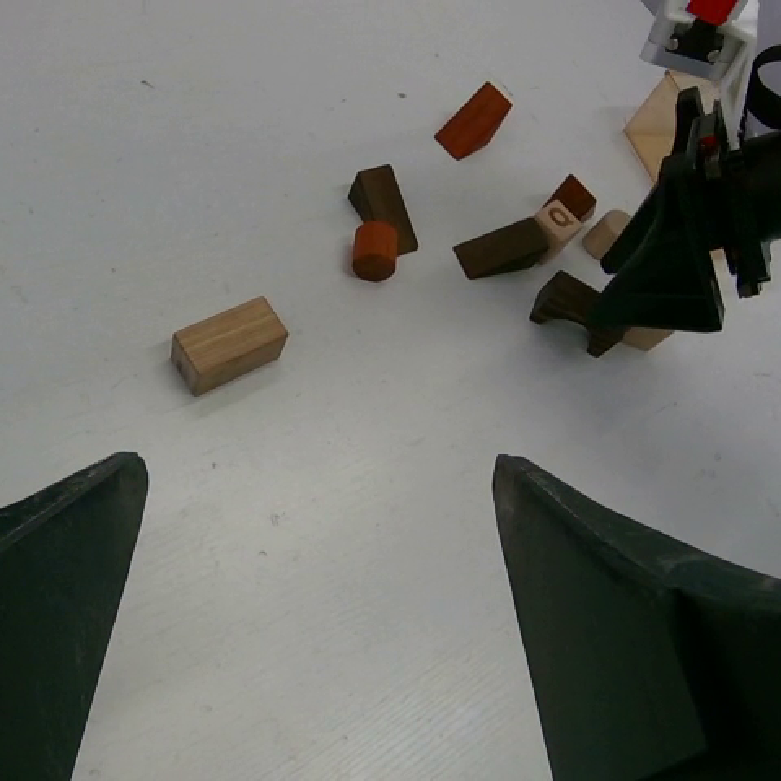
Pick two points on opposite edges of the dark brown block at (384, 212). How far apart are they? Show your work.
Physical size ~ 3.1 cm
Edges: (364, 219), (404, 206)
Size in the image = sqrt((404 - 364)**2 + (219 - 206)**2) = 42 px
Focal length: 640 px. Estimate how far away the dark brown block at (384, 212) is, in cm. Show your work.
Depth = focal length * physical size / size in the image = 640 * 3.1 / 42 = 47.2 cm
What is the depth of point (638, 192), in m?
0.57
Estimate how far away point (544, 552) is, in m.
0.11
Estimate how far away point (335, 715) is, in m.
0.32
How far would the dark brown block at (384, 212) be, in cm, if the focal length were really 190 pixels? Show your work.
Depth = focal length * physical size / size in the image = 190 * 3.1 / 42 = 14.0 cm
